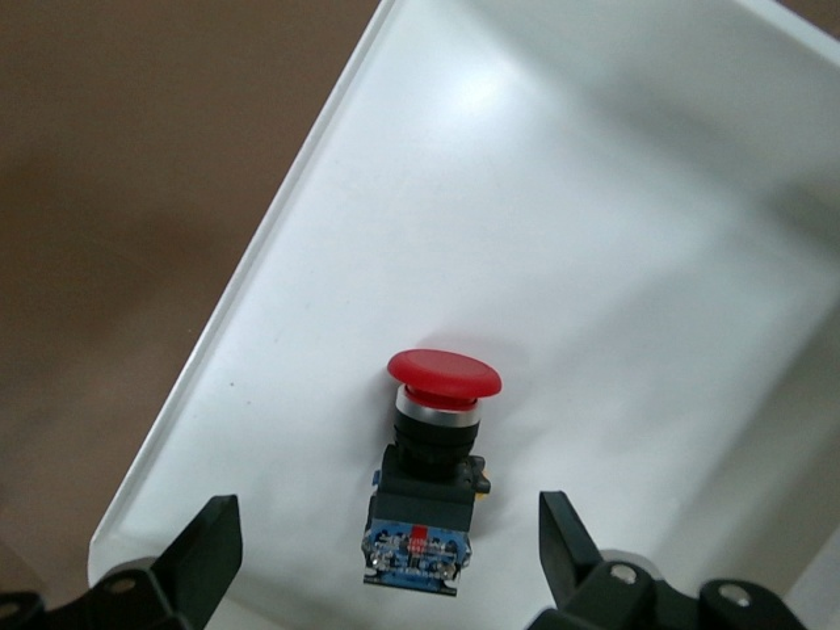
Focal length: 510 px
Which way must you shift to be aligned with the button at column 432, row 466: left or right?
right

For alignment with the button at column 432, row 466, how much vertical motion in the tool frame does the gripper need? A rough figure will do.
up by 1cm

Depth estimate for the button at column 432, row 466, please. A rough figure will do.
~17cm

